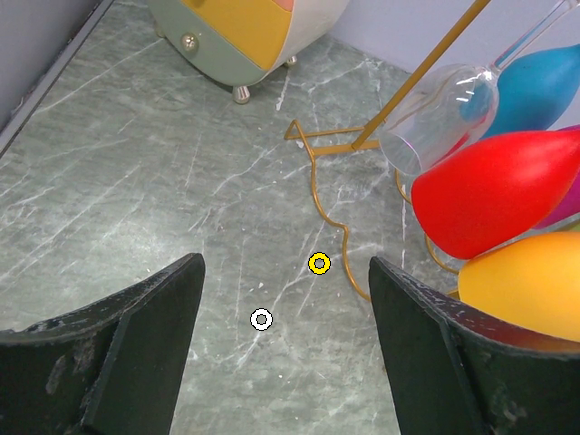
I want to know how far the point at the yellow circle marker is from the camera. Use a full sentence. The point at the yellow circle marker is at a depth of 451 mm.
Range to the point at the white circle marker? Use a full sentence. The depth at the point at the white circle marker is 399 mm.
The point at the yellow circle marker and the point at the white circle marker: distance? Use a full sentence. Between the point at the yellow circle marker and the point at the white circle marker, the distance is 104 mm.
